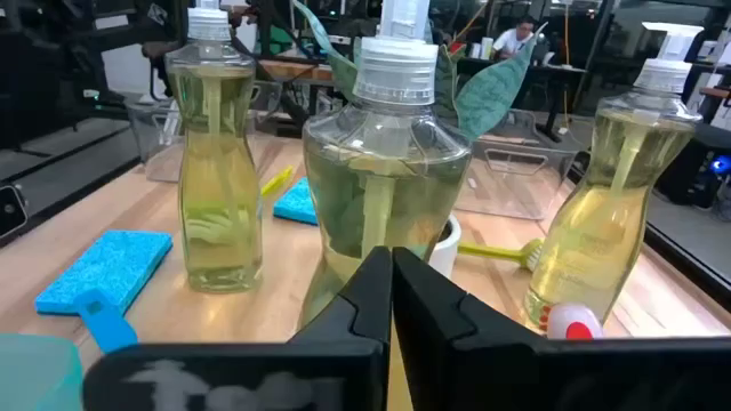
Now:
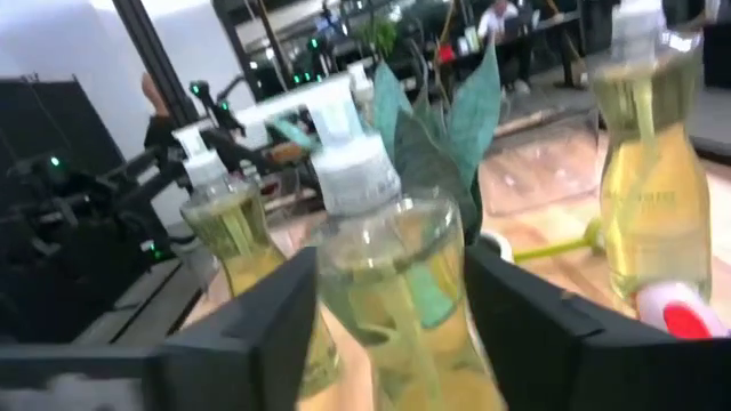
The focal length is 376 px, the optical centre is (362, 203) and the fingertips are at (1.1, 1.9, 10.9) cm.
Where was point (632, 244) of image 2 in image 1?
[560, 270]
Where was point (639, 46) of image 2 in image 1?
[651, 101]
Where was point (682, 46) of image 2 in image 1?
[685, 118]
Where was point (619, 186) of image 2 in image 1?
[572, 220]
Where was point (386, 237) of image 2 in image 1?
[397, 140]
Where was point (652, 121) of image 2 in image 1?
[627, 175]
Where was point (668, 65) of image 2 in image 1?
[666, 130]
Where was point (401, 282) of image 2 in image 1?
[387, 189]
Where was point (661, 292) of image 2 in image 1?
[572, 313]
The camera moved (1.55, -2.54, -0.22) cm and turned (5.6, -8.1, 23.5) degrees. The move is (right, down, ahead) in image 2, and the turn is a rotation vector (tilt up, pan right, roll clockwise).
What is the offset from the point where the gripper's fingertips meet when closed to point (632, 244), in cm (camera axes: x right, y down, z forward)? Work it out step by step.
Match in image 1: (560, 270)
Lens distortion: small
Without the rotation = (560, 270) rotated by (-5.6, 8.1, -23.5) degrees = (655, 210)
Parallax in y = 210 − 244 = -34 px
Pixels from centre = 210 − 203 = 7 px
Depth = (focal length × move down − pixels from centre × move ahead) / parallax = (376 × (-2.54) − 7 × (-0.22)) / (-34) = (-955.04 − (-1.54)) / (-34) = -953.5 / (-34) = 28.0 cm
Right of the camera ≈ 20.4 cm
Down from the camera ≈ 3.2 cm
From the fingertips = (right, down, depth) − fingertips = (20.4, 3.2, 28.0) − (1.1, 1.9, 10.9) = (19.3, 1.3, 17.1) cm
Is that point where the fingertips would close? no
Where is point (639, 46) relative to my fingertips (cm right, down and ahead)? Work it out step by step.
Match in image 1: (651, 101)
Lens distortion: small
Without the rotation = (651, 101) rotated by (-5.6, 8.1, -23.5) degrees = (665, 4)
Parallax in y = 4 − 46 = -42 px
Pixels from centre = 4 − 203 = -199 px
Depth = (focal length × move down − pixels from centre × move ahead) / parallax = (376 × (-2.54) − (-199) × (-0.22)) / (-42) = (-955.04 − 43.78) / (-42) = -998.82 / (-42) = 23.8 cm
Right of the camera ≈ 17.8 cm
Down from the camera ≈ -10.1 cm
From the fingertips = (right, down, depth) − fingertips = (17.8, -10.1, 23.8) − (1.1, 1.9, 10.9) = (16.7, -12.0, 12.9) cm
Is that point where the fingertips would close? no
